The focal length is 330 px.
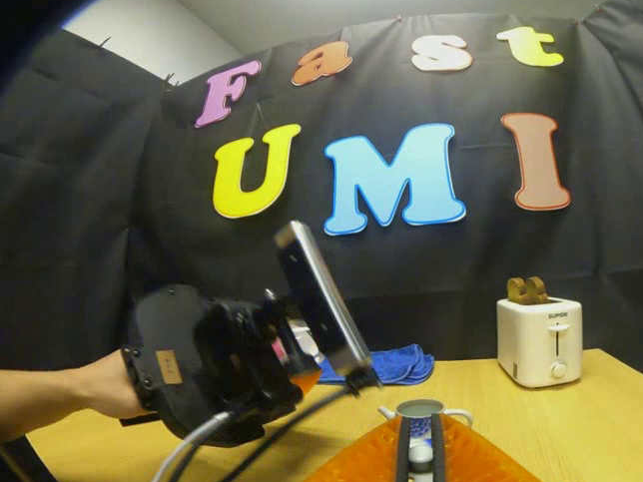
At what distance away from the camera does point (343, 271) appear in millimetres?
786

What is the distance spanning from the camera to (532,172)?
0.650m

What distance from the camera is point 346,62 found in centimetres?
95.2

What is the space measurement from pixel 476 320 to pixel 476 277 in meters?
0.117

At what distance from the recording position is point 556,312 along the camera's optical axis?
0.395 m

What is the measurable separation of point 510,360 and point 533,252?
1.022 feet

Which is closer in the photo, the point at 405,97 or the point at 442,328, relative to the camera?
the point at 442,328

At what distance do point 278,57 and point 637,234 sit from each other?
4.544 feet

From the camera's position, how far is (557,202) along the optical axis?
24.29 inches

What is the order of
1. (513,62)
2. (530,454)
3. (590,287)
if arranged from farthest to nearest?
(513,62) → (590,287) → (530,454)

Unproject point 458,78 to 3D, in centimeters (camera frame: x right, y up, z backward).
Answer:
(35.4, 56.7, -77.4)

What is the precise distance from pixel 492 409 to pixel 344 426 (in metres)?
0.230

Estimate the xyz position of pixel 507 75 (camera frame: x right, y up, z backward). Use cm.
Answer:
(49.1, 59.3, -71.7)

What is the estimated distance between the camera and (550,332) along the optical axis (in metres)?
0.393

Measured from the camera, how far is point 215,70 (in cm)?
112.5

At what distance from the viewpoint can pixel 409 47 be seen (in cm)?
87.0

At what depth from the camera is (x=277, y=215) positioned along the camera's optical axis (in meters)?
0.878

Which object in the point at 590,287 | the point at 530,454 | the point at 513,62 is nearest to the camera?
the point at 530,454

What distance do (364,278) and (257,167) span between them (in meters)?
0.499

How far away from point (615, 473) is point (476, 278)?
574mm

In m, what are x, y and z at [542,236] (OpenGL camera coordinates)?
(0.513, 0.028, -0.622)

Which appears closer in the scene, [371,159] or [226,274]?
[371,159]
